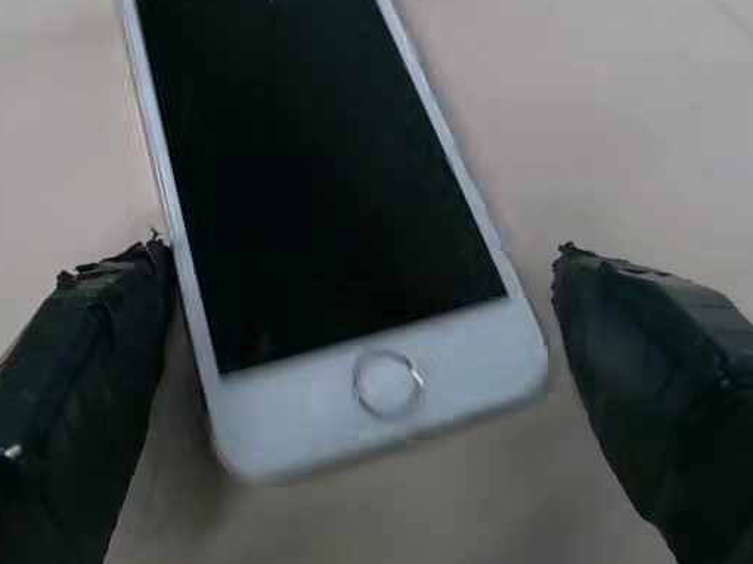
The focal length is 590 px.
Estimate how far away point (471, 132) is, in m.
0.12
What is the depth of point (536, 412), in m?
0.10
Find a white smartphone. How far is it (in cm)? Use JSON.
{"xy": [362, 319], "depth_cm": 9.5}
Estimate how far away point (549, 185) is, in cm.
11.3
